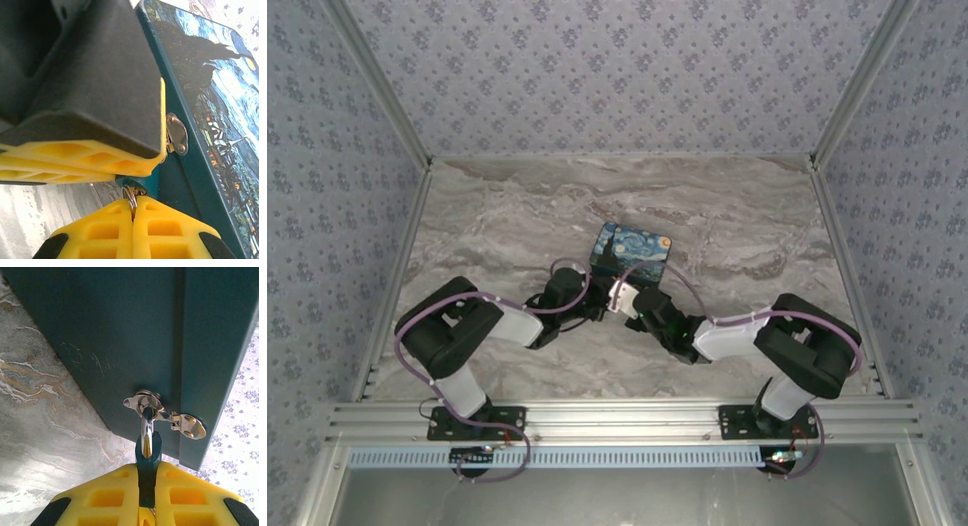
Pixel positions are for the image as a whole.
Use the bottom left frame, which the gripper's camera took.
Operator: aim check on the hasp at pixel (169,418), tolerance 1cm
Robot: No
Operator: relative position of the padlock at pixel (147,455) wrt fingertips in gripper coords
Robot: 0.1cm right, 1.6cm up, 0.5cm back
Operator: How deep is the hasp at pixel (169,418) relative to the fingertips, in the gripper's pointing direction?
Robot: 1.7cm
